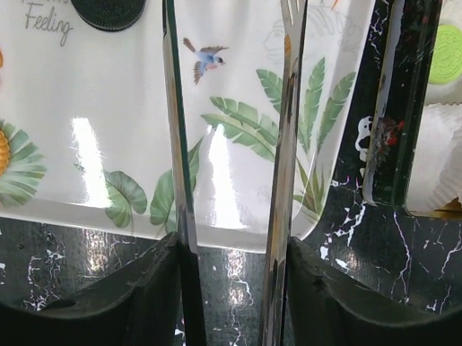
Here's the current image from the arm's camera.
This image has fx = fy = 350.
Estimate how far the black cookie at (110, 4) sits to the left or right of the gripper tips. 8.0 cm to the left
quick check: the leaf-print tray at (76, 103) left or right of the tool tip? left
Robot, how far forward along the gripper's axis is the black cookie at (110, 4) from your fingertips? 14.8 cm
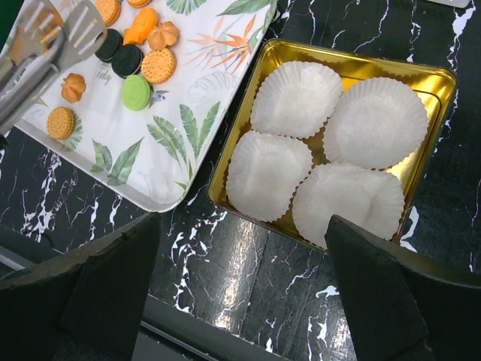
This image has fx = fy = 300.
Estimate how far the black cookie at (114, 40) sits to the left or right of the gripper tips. 17.4 cm to the left
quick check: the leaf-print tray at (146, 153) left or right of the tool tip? left
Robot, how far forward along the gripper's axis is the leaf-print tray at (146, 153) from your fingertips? 19.0 cm
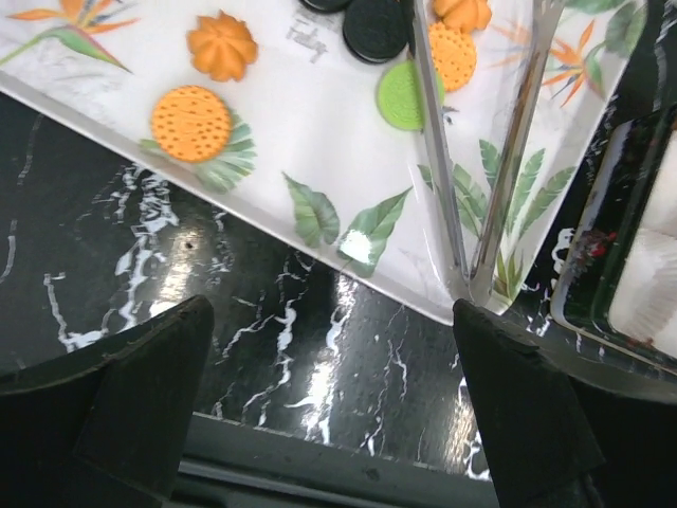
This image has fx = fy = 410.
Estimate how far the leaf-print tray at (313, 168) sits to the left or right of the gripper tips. 1.7 cm to the left
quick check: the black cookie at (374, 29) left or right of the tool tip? right
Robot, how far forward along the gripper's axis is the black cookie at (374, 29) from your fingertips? 21.0 cm
